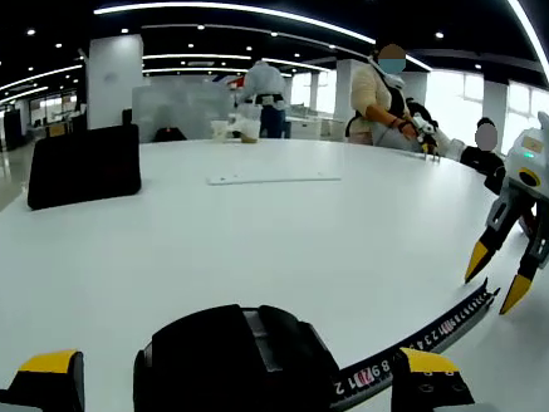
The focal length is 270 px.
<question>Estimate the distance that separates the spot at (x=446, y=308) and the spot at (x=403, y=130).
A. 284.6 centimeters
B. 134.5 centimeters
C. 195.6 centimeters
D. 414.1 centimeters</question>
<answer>B</answer>
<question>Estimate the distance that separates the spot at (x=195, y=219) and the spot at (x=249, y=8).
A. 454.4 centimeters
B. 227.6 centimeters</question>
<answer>A</answer>
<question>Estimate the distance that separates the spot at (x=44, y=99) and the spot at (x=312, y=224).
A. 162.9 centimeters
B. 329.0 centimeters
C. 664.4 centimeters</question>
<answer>C</answer>
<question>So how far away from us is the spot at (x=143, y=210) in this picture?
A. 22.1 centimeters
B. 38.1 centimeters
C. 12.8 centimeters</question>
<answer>B</answer>
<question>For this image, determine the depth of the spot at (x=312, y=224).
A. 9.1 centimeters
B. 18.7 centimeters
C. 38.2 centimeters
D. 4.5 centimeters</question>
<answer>C</answer>
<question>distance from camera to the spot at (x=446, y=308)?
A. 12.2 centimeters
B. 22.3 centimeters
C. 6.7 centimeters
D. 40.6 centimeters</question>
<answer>B</answer>
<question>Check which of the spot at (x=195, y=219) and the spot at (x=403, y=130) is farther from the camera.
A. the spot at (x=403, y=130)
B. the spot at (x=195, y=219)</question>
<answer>A</answer>
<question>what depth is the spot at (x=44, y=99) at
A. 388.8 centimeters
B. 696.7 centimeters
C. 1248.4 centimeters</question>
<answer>A</answer>
